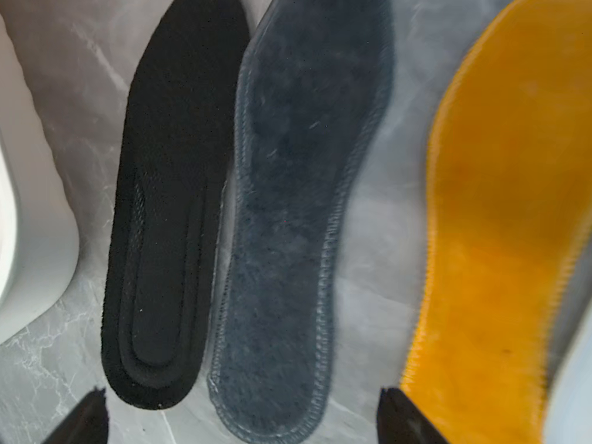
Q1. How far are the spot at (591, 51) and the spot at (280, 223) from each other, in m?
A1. ~0.171 meters

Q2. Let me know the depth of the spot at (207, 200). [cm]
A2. Close to 22.5 centimeters.

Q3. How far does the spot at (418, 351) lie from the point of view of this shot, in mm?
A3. It's roughly 203 millimeters from the lens.

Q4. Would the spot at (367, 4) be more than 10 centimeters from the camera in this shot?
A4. Yes.

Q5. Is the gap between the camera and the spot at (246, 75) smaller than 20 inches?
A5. Yes.

